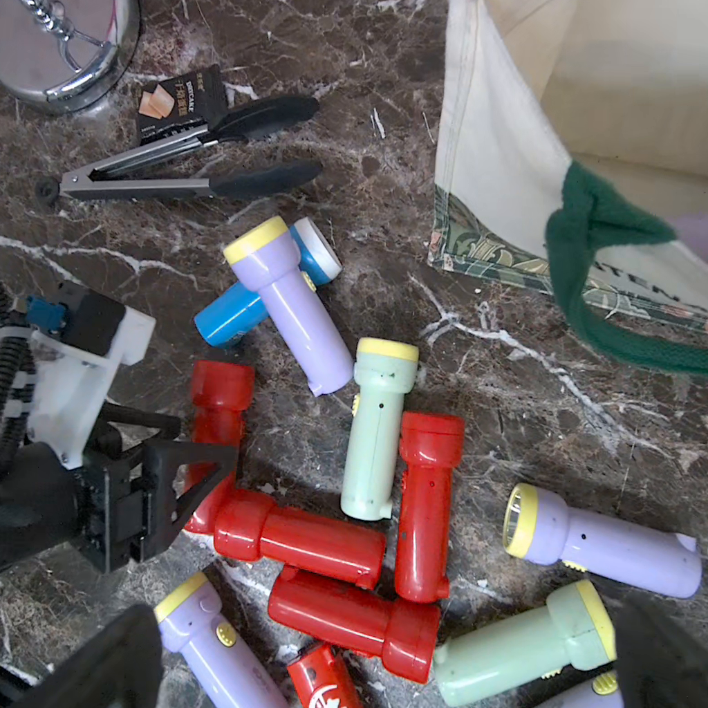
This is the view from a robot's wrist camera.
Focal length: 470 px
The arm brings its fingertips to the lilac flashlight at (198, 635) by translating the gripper 14 centimetres left, 22 centimetres down and 15 centimetres forward.
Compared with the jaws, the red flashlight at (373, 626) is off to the left.
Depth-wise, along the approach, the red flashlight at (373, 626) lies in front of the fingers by 15 centimetres.
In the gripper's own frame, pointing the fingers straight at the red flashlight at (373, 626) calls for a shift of 1 centimetre left and 20 centimetres down.
